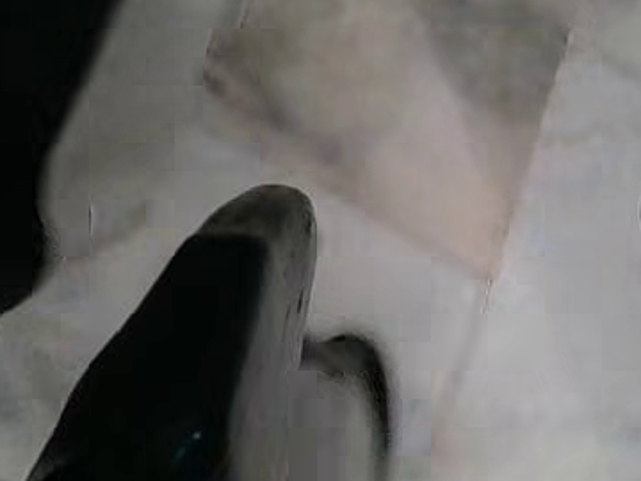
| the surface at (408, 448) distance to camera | 61.3 cm. |
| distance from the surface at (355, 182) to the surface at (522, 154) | 14.8 cm. |
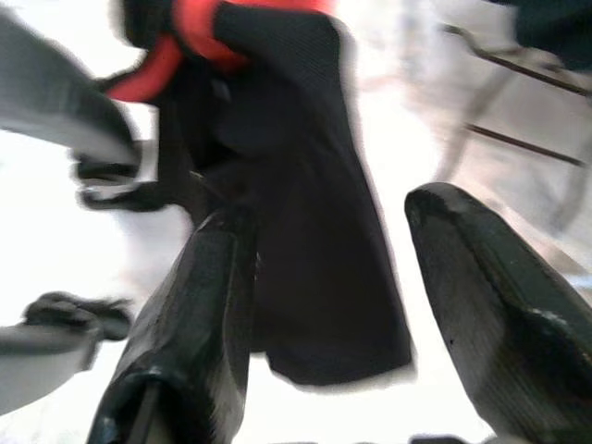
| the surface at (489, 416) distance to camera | 6.6 cm. |
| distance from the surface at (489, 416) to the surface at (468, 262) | 2.7 cm. |
